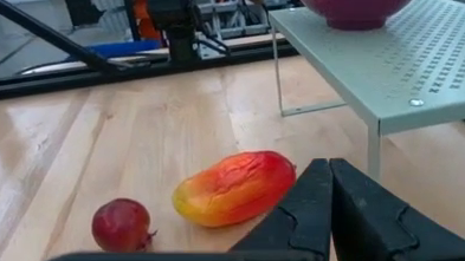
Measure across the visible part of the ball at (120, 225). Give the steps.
True span ~ 4.9 cm
Edges: (91, 225), (149, 225)
Span in the image = 149 - 91 = 58 px
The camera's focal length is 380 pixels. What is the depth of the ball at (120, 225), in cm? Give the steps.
Depth = focal length * true span / span in the image = 380 * 4.9 / 58 = 32.1 cm
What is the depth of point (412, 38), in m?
0.365
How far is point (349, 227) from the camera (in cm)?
7.9
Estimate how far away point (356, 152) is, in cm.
47.2
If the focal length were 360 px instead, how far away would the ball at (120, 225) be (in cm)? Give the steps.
Depth = focal length * true span / span in the image = 360 * 4.9 / 58 = 30.4 cm
